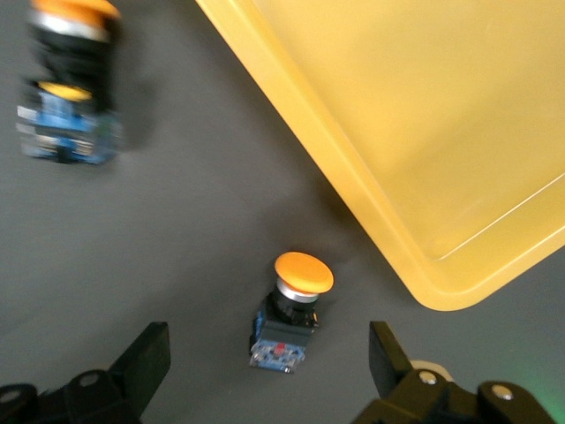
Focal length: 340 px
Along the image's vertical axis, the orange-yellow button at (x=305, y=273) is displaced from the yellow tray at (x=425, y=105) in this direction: down.
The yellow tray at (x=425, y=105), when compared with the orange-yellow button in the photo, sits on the right.
